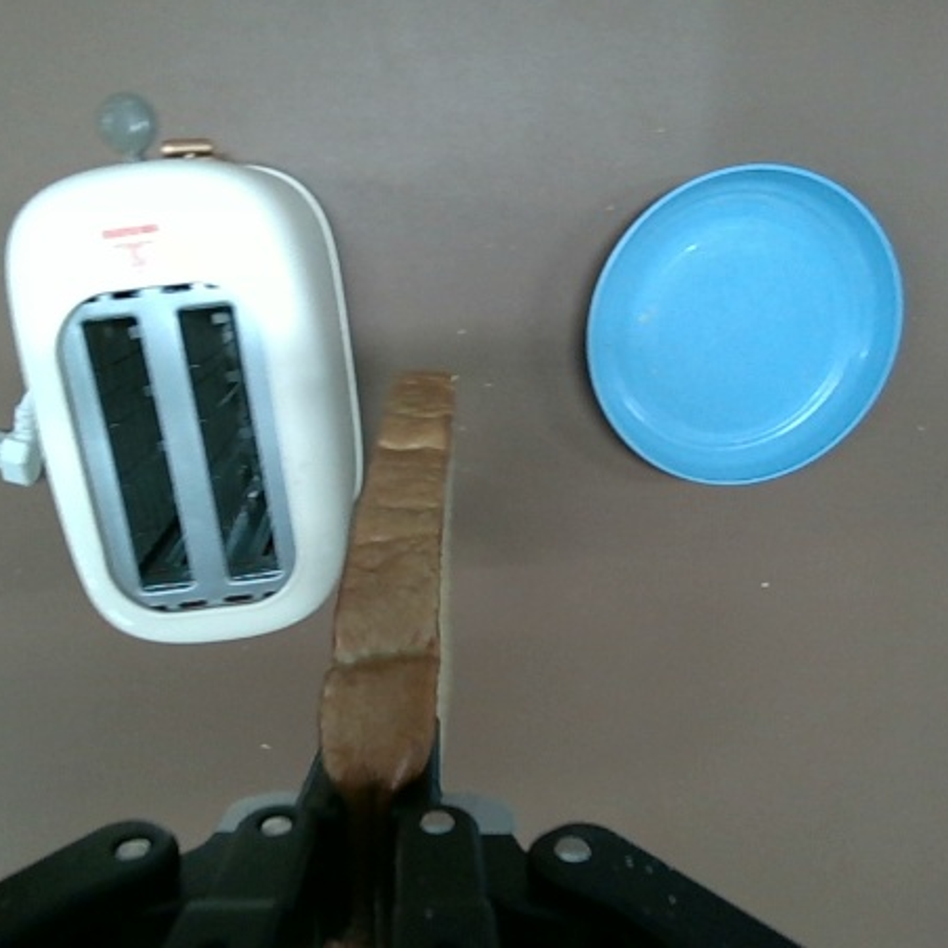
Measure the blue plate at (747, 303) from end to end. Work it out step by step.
Physical size ≈ 19.7 cm
Endpoints: (627, 442), (862, 206)
Size in pixels = √((862 - 627)² + (442 - 206)²) = 333 px
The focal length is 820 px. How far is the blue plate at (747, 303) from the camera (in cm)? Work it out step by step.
Depth = focal length · physical size / size in pixels = 820 · 19.7 / 333 = 48.5 cm
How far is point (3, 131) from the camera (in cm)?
46.9
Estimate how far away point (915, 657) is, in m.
0.602
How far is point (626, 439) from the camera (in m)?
0.516
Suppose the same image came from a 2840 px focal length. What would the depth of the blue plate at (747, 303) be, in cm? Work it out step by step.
Depth = focal length · physical size / size in pixels = 2840 · 19.7 / 333 = 168.0 cm
